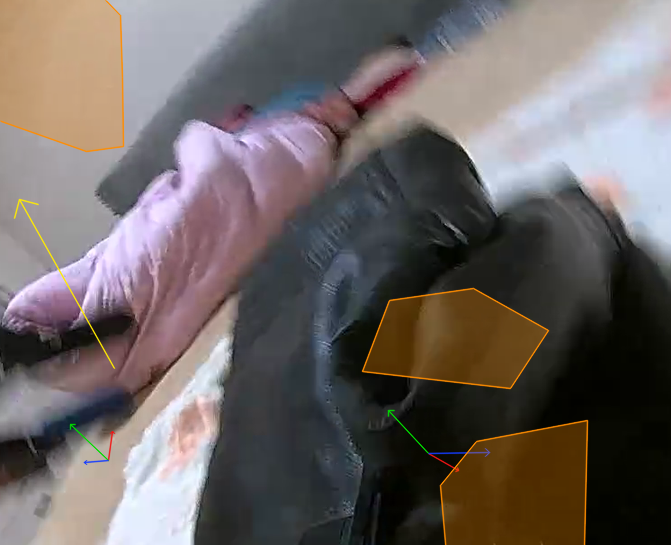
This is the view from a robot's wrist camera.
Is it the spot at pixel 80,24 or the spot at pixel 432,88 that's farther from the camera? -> The spot at pixel 80,24.
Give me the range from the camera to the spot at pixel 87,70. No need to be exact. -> 2.4 m.
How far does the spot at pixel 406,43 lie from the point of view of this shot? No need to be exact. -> 1.9 m.
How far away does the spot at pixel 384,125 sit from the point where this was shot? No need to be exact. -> 1.4 m.
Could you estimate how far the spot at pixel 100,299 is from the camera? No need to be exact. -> 1.1 m.
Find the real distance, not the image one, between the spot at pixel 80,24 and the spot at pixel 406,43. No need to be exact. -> 1.6 m.
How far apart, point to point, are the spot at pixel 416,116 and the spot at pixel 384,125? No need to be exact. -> 0.2 m.
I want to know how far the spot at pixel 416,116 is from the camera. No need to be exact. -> 1.1 m.
